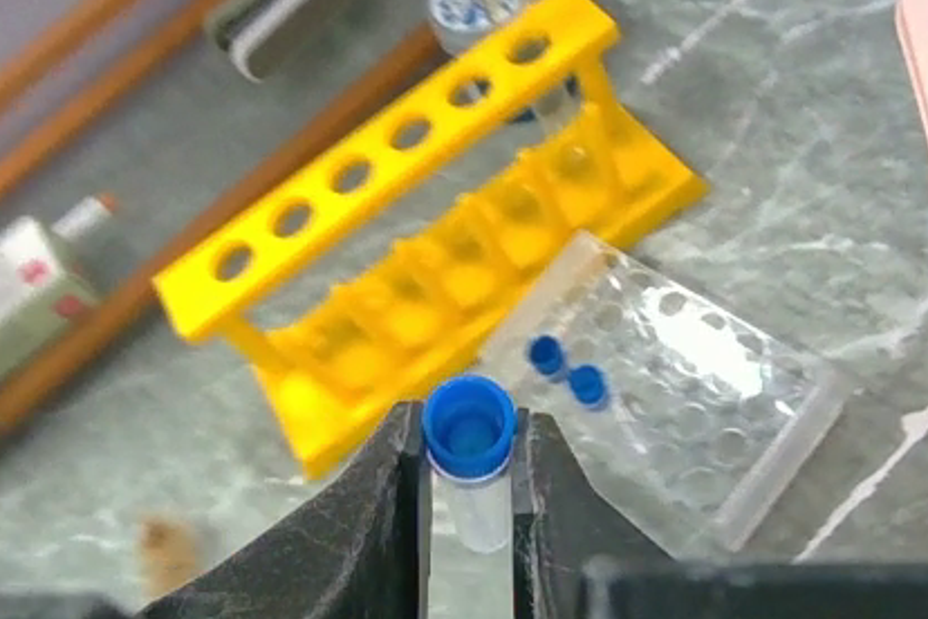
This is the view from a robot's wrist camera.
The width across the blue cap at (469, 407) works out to 0.013 m.
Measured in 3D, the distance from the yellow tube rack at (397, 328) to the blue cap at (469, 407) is 0.342 m.
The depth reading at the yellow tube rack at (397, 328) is 0.472 m.
